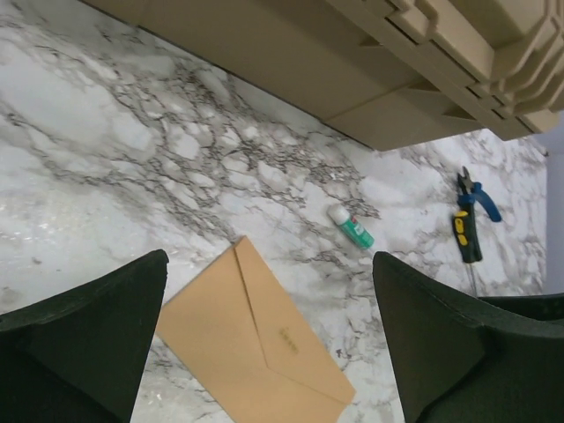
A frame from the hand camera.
> Report the distance the green glue stick lies ahead of the fingertips along the gripper's heading. Answer in a sentence.
The remaining forward travel before the fingers are even with the green glue stick is 157 mm.
> The green glue stick — left of the gripper or not?
No.
